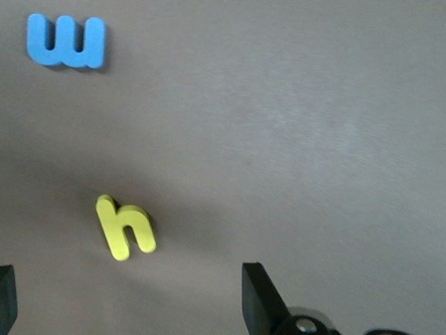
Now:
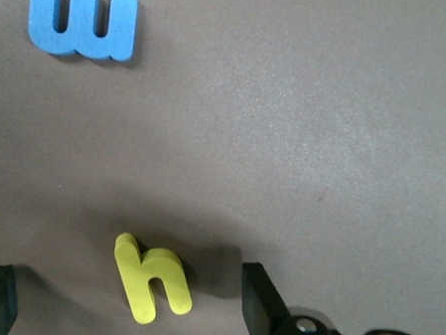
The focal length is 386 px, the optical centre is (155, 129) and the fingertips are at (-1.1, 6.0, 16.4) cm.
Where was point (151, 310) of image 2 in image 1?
[125, 250]
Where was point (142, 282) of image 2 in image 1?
[117, 229]
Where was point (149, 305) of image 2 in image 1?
[124, 246]
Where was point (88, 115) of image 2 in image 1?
[73, 109]
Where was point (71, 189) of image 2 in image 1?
[61, 162]
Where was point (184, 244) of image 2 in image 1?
[149, 200]
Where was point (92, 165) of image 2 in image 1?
[78, 145]
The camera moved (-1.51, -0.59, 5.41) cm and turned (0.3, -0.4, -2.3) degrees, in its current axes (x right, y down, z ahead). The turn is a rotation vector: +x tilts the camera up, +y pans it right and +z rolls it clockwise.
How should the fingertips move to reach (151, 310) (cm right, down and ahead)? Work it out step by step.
In image 1: (125, 250)
Lens distortion: small
Corrected for the turn = (125, 250) rotated by (-0.3, 0.4, 2.3) degrees = (123, 251)
Shift in y = 251 - 310 = -59 px
Pixels from centre = 251 - 129 = 122 px
Depth = (focal length * move down - pixels from centre * move ahead) / shift = (386 * (-0.59) - 122 * 5.41) / (-59) = (-227.74 - 660.02) / (-59) = -887.76 / (-59) = 15.0 cm
Right of the camera = (x - centre x) * depth / focal length = (151 - 155) * 15.0 / 386 = -0.2 cm
Down from the camera = (y - centre y) * depth / focal length = (310 - 129) * 15.0 / 386 = 7.0 cm
Offset = (right, down, depth) - fingertips = (-0.2, 7.0, 15.0) - (-1.1, 6.0, 16.4) = (0.9, 1.0, -1.4) cm
Is that point where the fingertips would close? maybe
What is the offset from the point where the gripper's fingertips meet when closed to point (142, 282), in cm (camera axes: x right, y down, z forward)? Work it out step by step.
In image 1: (117, 229)
Lens distortion: small
Corrected for the turn = (117, 229) rotated by (-0.3, 0.4, 2.3) degrees = (116, 230)
Shift in y = 230 - 282 = -52 px
Pixels from centre = 230 - 129 = 101 px
Depth = (focal length * move down - pixels from centre * move ahead) / shift = (386 * (-0.59) - 101 * 5.41) / (-52) = (-227.74 - 546.41) / (-52) = -774.15 / (-52) = 14.9 cm
Right of the camera = (x - centre x) * depth / focal length = (142 - 155) * 14.9 / 386 = -0.5 cm
Down from the camera = (y - centre y) * depth / focal length = (282 - 129) * 14.9 / 386 = 5.9 cm
Offset = (right, down, depth) - fingertips = (-0.5, 5.9, 14.9) - (-1.1, 6.0, 16.4) = (0.6, -0.1, -1.5) cm
Is that point where the fingertips would close? yes
